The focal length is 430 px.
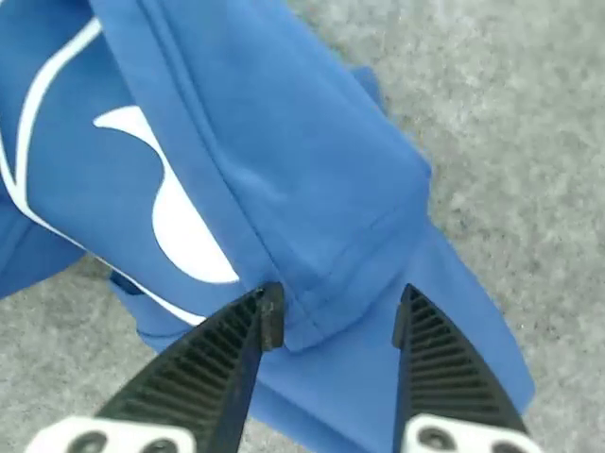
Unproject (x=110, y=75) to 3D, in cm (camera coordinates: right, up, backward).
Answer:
(-5.6, 4.2, -11.9)

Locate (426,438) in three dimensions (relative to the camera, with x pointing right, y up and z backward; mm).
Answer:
(20, -36, -73)

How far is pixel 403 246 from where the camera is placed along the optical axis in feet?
0.485

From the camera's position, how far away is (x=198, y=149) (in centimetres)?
12.1

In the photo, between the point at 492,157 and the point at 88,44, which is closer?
the point at 88,44

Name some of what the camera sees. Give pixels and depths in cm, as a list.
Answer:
- blue shirt (285, 160): 13.2 cm

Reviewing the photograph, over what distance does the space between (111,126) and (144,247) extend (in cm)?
3.6

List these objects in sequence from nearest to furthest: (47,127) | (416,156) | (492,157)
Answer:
(47,127) < (416,156) < (492,157)

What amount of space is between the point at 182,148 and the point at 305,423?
0.345 feet

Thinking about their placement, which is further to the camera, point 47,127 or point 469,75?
point 469,75

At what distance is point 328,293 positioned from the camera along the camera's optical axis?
5.37 inches

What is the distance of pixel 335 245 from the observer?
137mm

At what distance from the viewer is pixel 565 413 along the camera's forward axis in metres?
0.210

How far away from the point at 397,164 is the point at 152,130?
75 mm

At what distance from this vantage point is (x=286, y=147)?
0.132 m

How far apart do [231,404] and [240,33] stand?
98 mm

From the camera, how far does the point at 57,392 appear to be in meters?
0.195

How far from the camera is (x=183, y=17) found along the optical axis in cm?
11.7
